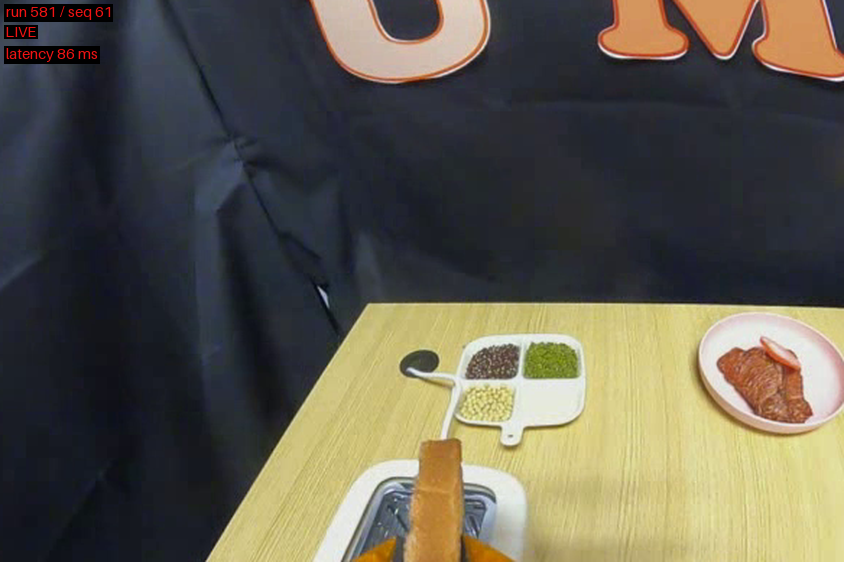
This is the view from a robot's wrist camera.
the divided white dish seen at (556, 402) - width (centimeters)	14.8
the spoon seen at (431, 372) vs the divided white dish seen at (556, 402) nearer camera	divided white dish
